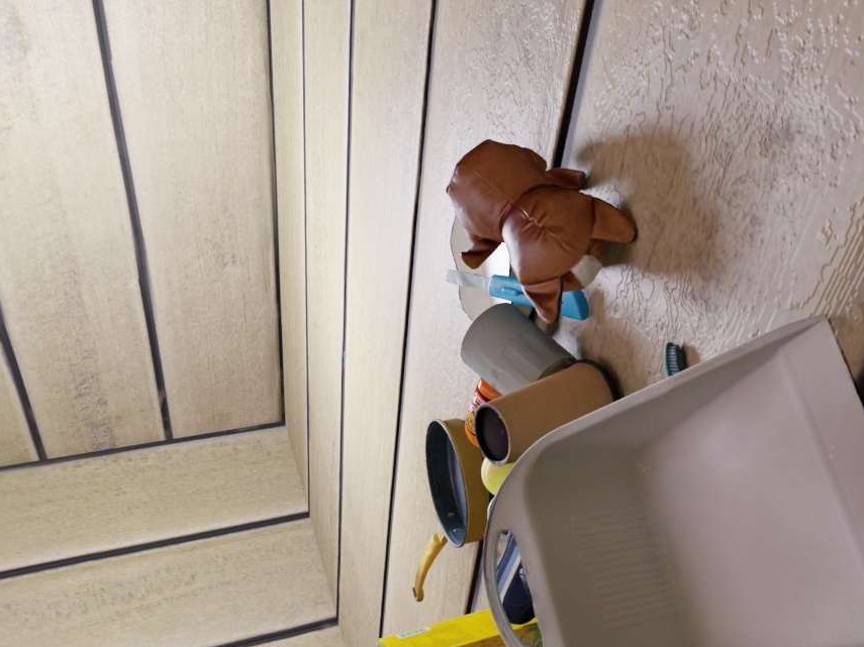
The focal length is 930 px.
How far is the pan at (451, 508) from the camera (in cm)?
145.0
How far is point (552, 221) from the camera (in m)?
0.822
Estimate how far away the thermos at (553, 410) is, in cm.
90.2
